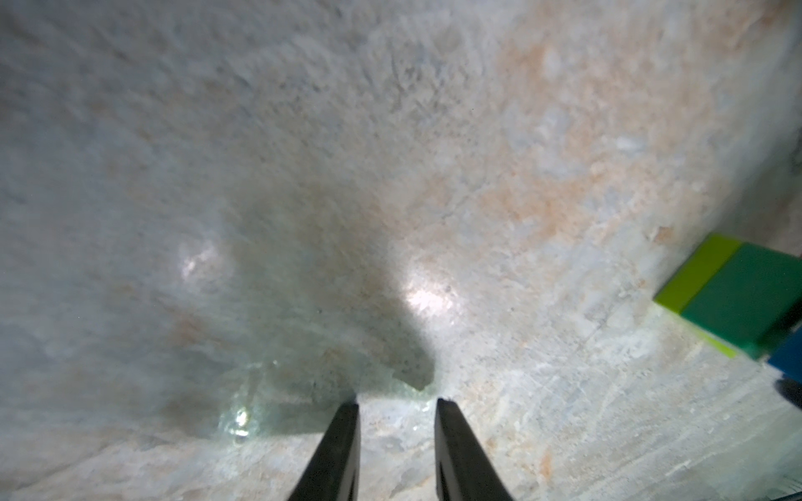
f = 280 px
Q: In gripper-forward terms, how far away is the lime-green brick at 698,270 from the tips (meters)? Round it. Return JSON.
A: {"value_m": 0.03}
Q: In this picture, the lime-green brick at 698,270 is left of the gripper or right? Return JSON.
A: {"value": "right"}
